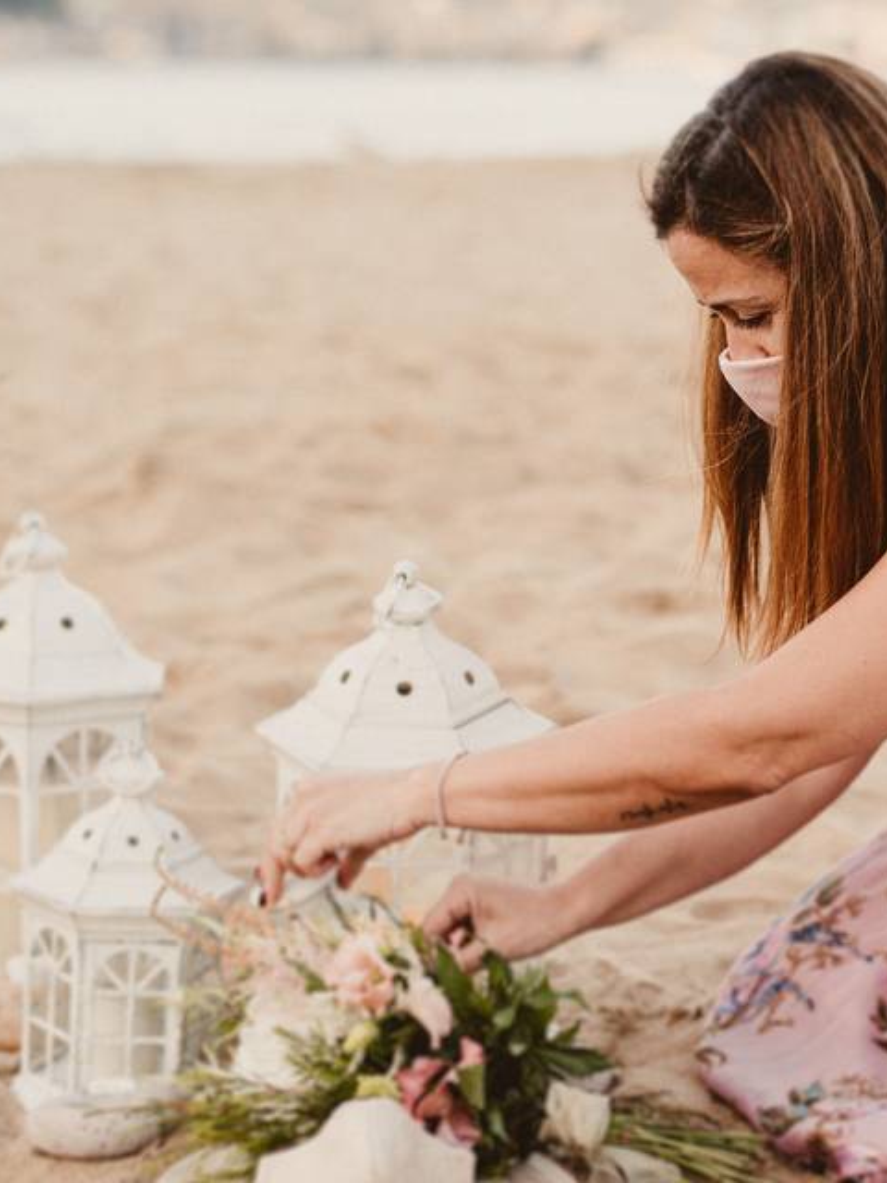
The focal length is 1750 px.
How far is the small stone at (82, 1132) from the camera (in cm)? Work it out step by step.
Edge pixels: (22, 1130), (159, 1136)
Physical size ~ 16.8 cm
Apparent size = sqrt((159 - 22)**2 + (1136 - 1130)**2) = 137 px
Distance = focal length * physical size / apparent size = 1750 * 16.8 / 137 = 214.6 cm
